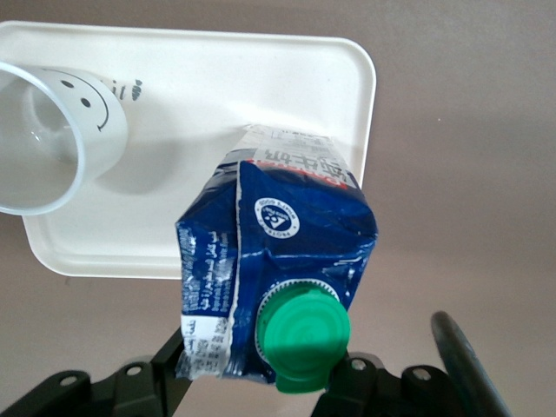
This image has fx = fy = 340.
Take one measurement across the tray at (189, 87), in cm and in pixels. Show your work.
Actual size ≈ 22.1 cm
Opposite edges: (176, 278), (188, 32)
Apparent size = sqrt((188 - 176)^2 + (278 - 32)^2) = 246 px
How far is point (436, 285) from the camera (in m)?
0.36
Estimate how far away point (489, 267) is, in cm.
35.0
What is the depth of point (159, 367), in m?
0.12
